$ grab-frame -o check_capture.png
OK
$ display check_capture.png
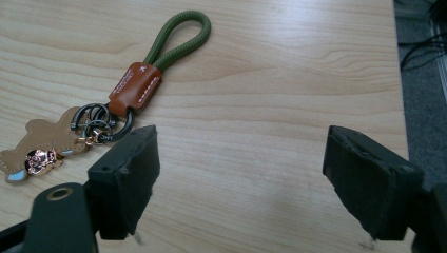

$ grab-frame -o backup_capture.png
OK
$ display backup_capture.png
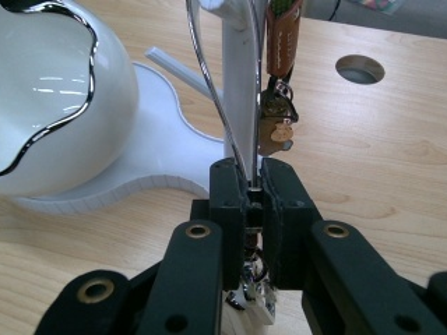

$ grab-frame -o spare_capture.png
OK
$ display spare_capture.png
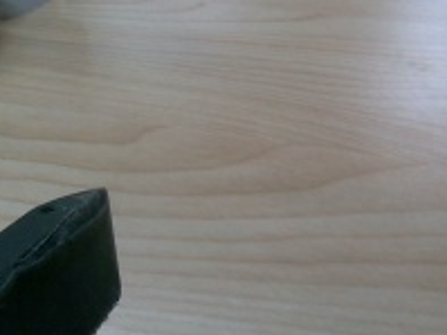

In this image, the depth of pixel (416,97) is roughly 0.203 meters.
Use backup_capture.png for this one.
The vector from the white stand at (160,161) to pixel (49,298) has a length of 0.116 meters.
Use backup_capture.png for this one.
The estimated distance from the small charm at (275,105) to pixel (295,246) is 0.115 meters.
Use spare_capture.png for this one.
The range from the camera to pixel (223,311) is 0.152 meters.
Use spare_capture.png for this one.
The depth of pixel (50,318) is 0.074 meters.
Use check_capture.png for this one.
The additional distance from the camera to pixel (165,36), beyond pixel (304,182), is 0.039 meters.
